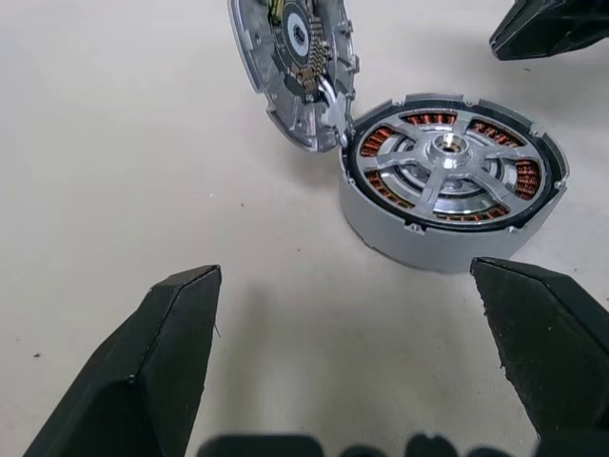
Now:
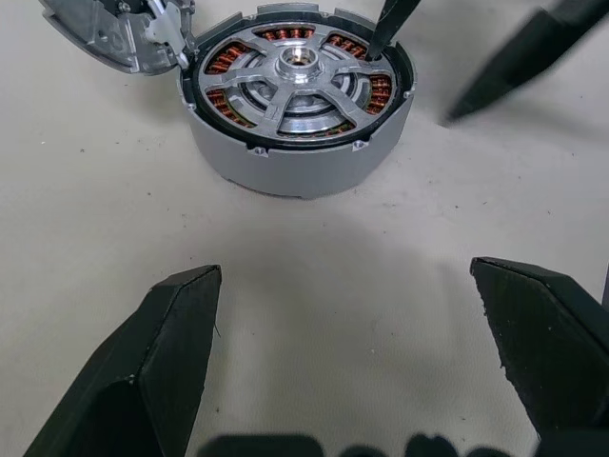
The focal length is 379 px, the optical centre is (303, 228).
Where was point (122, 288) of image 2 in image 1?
[274, 334]
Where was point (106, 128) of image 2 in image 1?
[263, 189]
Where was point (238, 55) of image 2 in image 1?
[387, 137]
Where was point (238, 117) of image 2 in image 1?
[390, 193]
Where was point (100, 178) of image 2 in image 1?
[257, 233]
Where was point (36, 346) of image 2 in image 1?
hidden
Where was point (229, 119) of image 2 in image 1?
[382, 194]
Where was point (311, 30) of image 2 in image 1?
[453, 116]
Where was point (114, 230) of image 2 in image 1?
[269, 281]
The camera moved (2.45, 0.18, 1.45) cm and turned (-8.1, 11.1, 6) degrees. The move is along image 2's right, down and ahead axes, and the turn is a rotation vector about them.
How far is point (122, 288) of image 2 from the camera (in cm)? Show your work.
In image 1: (274, 334)
Lens distortion: small
Corrected for the turn = (274, 334) rotated by (8.1, -11.1, -6) degrees = (209, 287)
Disparity in x = 209 - 122 = 87 px
Pixels from centre = 209 - 303 = -94 px
Depth = (focal length · move right - pixels from centre · move ahead) / disparity = (379 · 2.45 - (-94) · 1.45) / 87 = (928.55 - (-136.3)) / 87 = 1064.85 / 87 = 12.2 cm
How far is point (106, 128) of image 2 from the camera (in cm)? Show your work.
In image 1: (263, 189)
Lens distortion: small
Corrected for the turn = (263, 189) rotated by (8.1, -11.1, -6) degrees = (177, 140)
Disparity in x = 177 - 106 = 71 px
Pixels from centre = 177 - 303 = -126 px
Depth = (focal length · move right - pixels from centre · move ahead) / disparity = (379 · 2.45 - (-126) · 1.45) / 71 = (928.55 - (-182.7)) / 71 = 1111.25 / 71 = 15.7 cm
